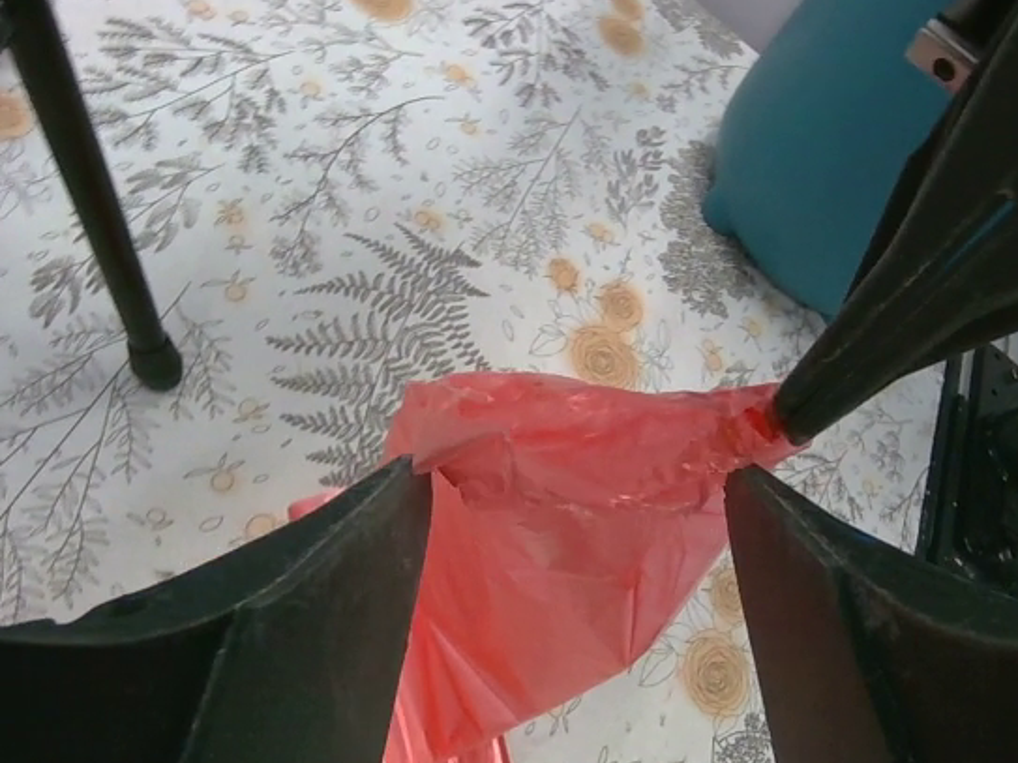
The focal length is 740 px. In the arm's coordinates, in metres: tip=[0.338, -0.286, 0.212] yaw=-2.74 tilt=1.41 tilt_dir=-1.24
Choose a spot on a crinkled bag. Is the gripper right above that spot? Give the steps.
Crinkled bag: pixel (531, 445)
Going straight down, the gripper lands at: (560, 488)
Error right in the image ≈ -0.007 m
Error up in the image ≈ 0.009 m
Image right, in the arm's axes = (cos(yaw), sin(yaw)) = (cos(-2.74), sin(-2.74)) = (-0.920, -0.391)
Image up, in the arm's axes = (-sin(yaw), cos(yaw)) = (0.391, -0.920)
Move = error right × image right + error up × image up = -0.007 × (-0.920, -0.391) + 0.009 × (0.391, -0.920) = (0.010, -0.006) m
New position = tip + move = (0.338, -0.286) + (0.010, -0.006) = (0.348, -0.292) m
Distance to move = √(0.010² + (-0.006)²) = 0.012 m
Lined up (within 0.02 m)? 0.012 < 0.02, so yes
